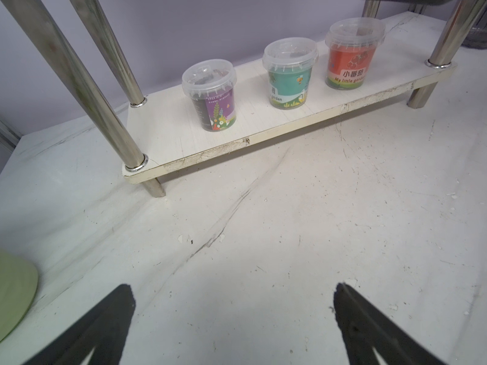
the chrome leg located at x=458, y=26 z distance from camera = 27 cm
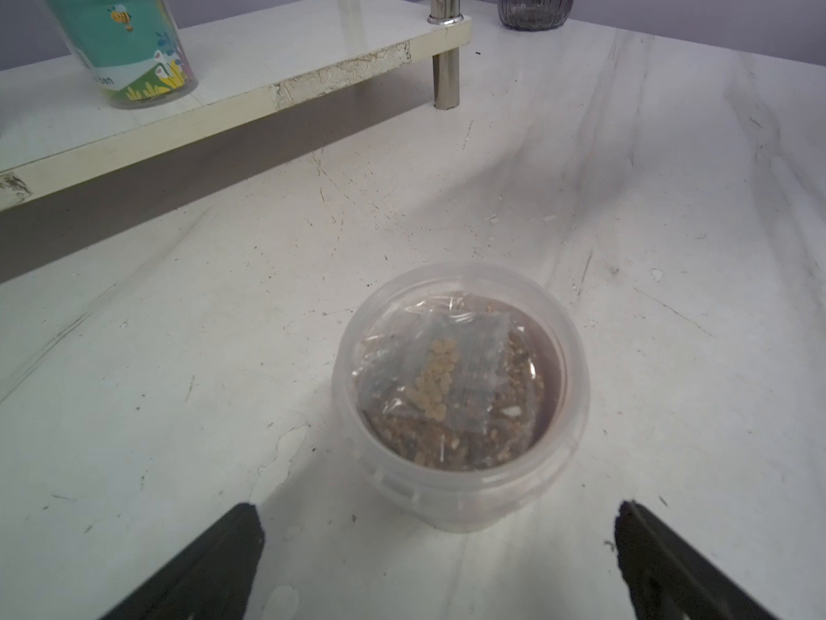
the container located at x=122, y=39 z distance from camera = 20 cm
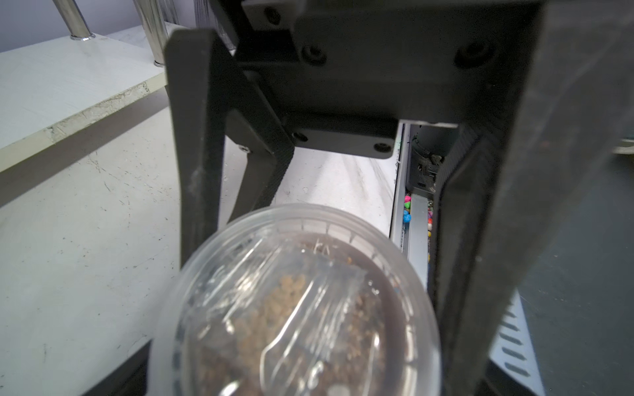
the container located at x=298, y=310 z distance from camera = 6 cm
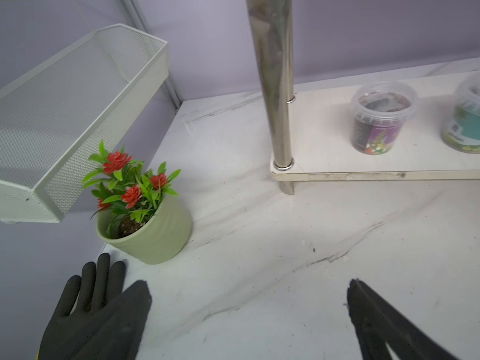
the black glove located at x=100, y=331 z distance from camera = 6 cm
